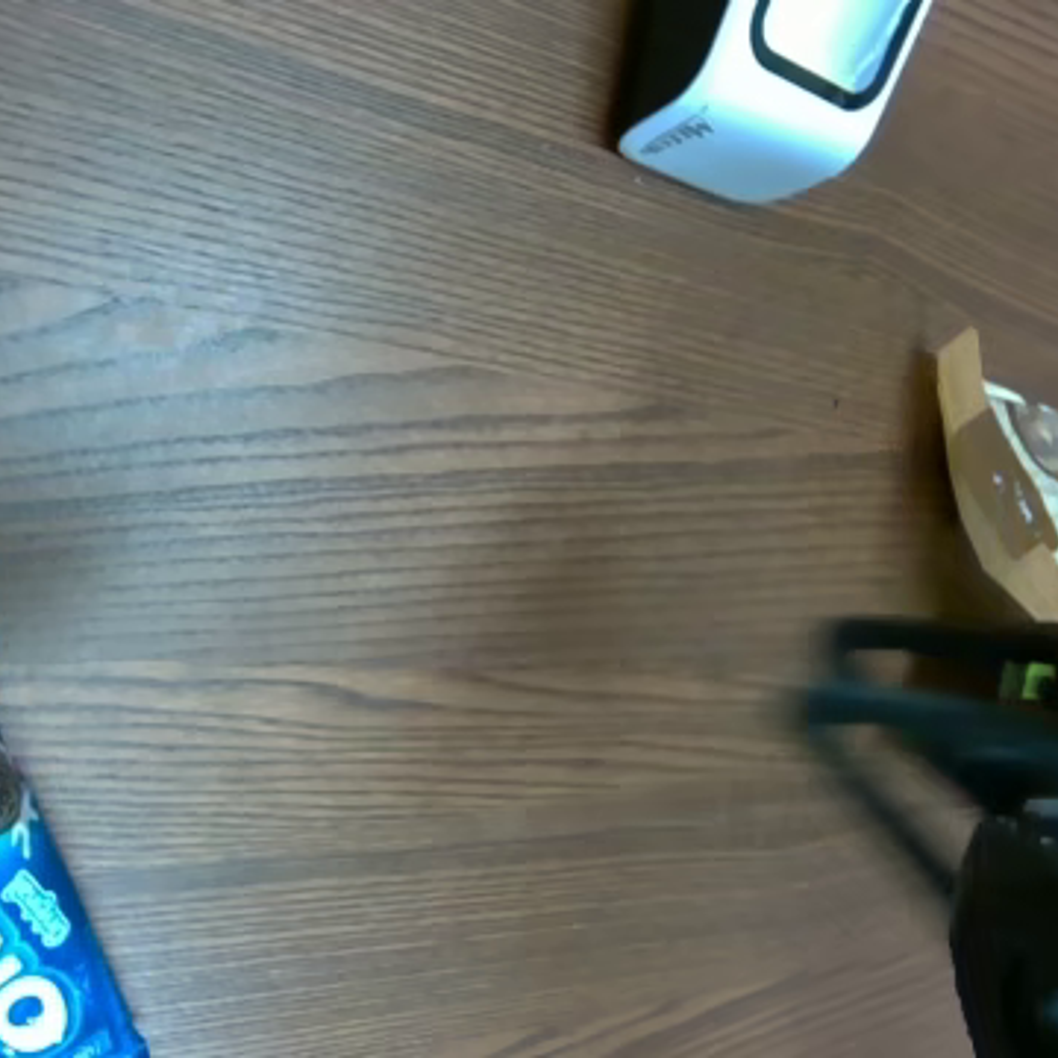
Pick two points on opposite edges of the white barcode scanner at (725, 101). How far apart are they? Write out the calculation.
Actual size ≈ 10.1 cm
Edge pixels: (621, 101), (886, 101)
Size in the image = 886 − 621 = 265 px
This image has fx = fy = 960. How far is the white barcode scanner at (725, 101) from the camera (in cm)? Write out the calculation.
Distance from the camera = focal length × actual size / size in the image = 960 × 10.1 / 265 = 36.6 cm
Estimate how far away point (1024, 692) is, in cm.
27.7
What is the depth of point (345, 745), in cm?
36.3
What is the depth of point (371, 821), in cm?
37.3
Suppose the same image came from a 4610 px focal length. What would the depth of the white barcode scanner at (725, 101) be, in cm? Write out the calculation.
Distance from the camera = focal length × actual size / size in the image = 4610 × 10.1 / 265 = 175.7 cm
